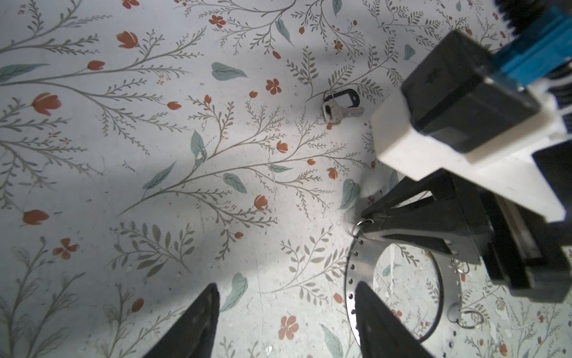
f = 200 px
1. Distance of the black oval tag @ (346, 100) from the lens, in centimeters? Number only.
22.5
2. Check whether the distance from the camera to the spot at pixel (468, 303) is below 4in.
no
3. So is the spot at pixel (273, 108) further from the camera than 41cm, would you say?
no
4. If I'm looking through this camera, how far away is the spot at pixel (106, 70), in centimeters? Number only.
15.8
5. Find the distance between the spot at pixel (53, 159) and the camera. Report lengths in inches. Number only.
5.3
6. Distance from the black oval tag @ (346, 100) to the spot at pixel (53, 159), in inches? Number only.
9.9
